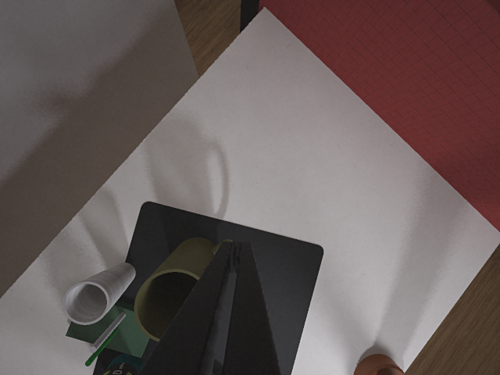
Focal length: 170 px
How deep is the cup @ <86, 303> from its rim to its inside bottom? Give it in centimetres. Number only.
6.3
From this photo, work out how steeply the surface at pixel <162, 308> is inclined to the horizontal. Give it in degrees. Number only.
90
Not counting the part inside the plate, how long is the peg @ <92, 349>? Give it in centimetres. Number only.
5.6
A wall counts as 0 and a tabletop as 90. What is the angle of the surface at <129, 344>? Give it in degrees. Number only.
90
